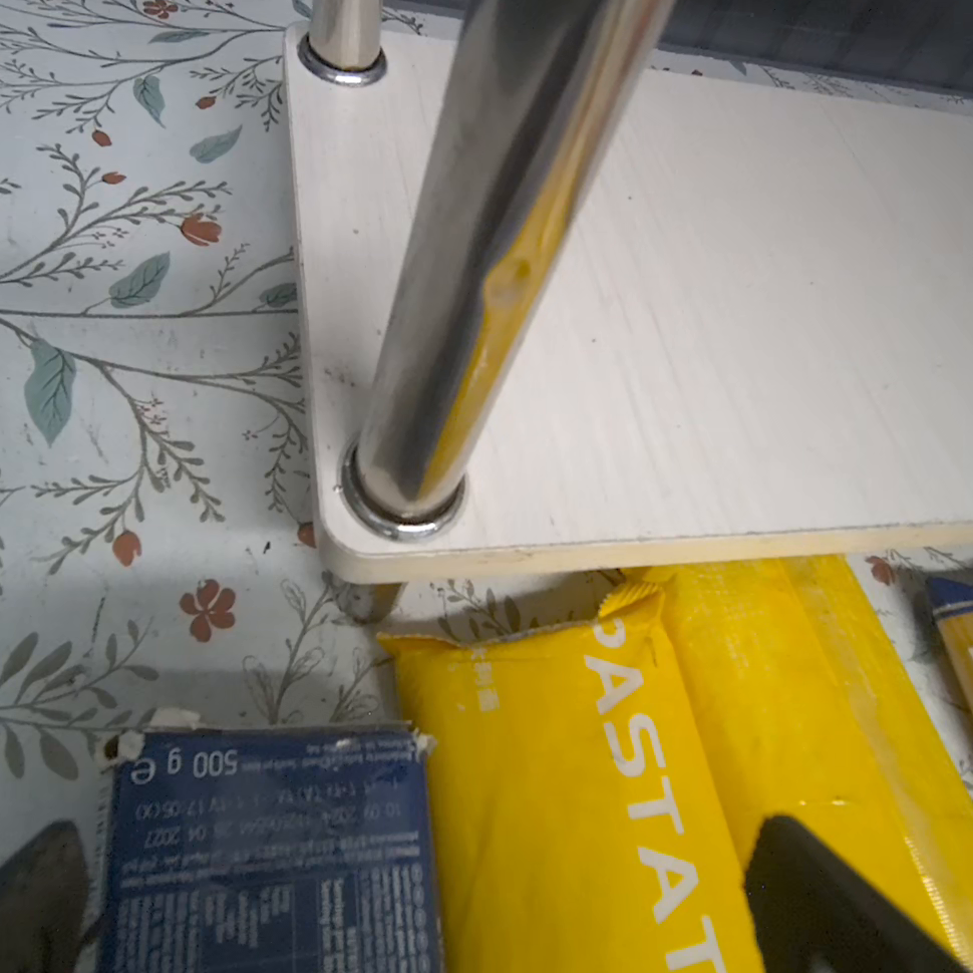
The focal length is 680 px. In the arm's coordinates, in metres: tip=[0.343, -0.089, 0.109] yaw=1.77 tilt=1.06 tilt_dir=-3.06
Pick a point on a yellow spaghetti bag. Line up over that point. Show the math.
Yellow spaghetti bag: pixel (601, 949)
Going straight down, the gripper lands at: (360, 883)
Error right in the image ≈ 0.057 m
Error up in the image ≈ -0.011 m
Image right, in the arm's axes = (cos(yaw), sin(yaw)) = (cos(1.77), sin(1.77)) = (-0.198, 0.980)
Image up, in the arm's axes = (-sin(yaw), cos(yaw)) = (-0.980, -0.198)
Move = error right × image right + error up × image up = 0.057 × (-0.198, 0.980) + (-0.011) × (-0.980, -0.198) = (-0.001, 0.058) m
New position = tip + move = (0.343, -0.089) + (-0.001, 0.058) = (0.342, -0.031) m
Distance to move = √((-0.001)² + 0.058²) = 0.058 m
Lined up to begin with (within 0.02 m)? 0.058 ≥ 0.02, so no
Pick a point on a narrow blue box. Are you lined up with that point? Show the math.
Narrow blue box: pixel (273, 949)
Going straight down, the gripper lands at: (360, 883)
Error right in the image ≈ -0.018 m
Error up in the image ≈ -0.012 m
Image right, in the arm's axes = (cos(yaw), sin(yaw)) = (cos(1.77), sin(1.77)) = (-0.198, 0.980)
Image up, in the arm's axes = (-sin(yaw), cos(yaw)) = (-0.980, -0.198)
Move = error right × image right + error up × image up = -0.018 × (-0.198, 0.980) + (-0.012) × (-0.980, -0.198) = (0.015, -0.015) m
New position = tip + move = (0.343, -0.089) + (0.015, -0.015) = (0.358, -0.104) m
Distance to move = √(0.015² + (-0.015)²) = 0.021 m
Lined up (within 0.02 m)? 0.021 ≥ 0.02, so no
